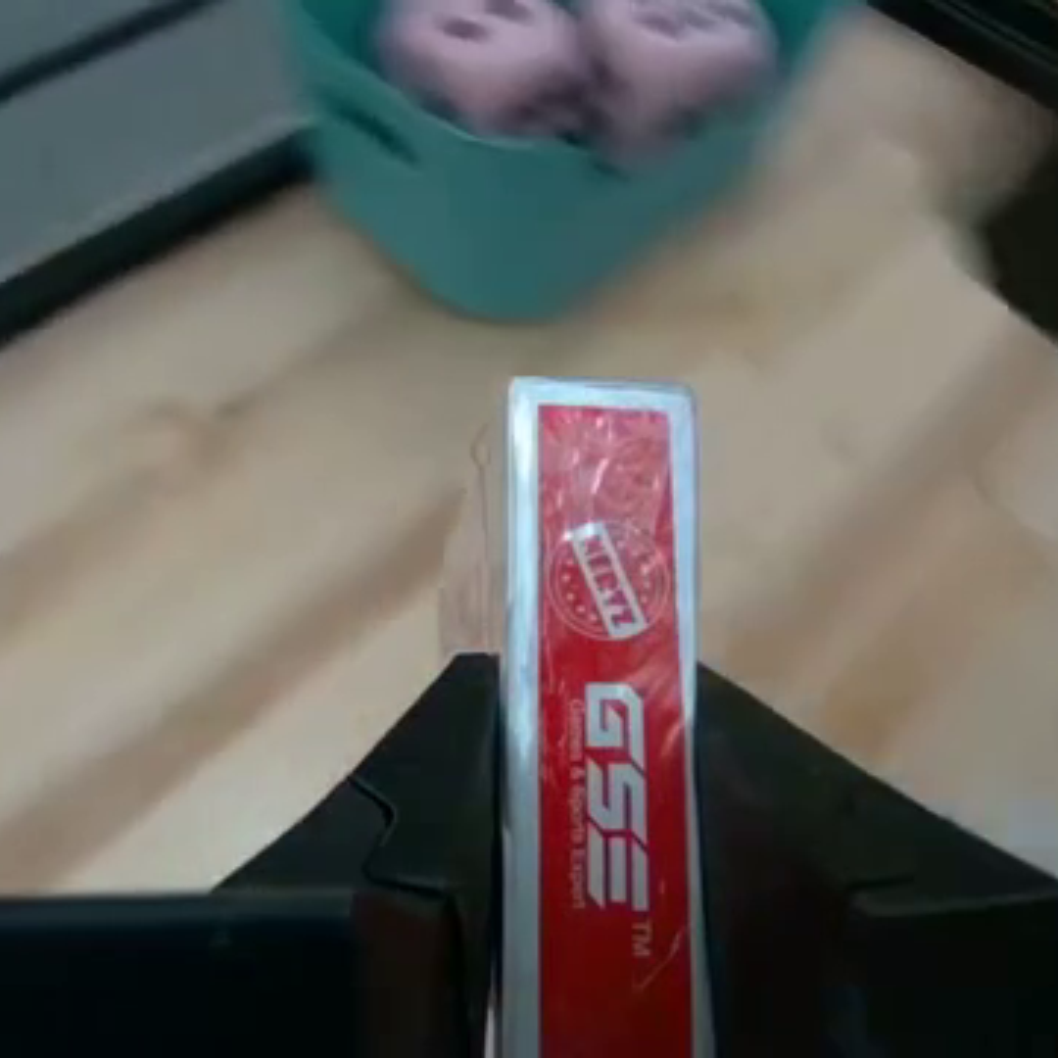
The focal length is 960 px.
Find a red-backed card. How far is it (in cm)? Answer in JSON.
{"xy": [603, 968], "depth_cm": 8.0}
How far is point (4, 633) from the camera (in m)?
0.379
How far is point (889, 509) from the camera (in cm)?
44.2
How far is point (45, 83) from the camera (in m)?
1.815
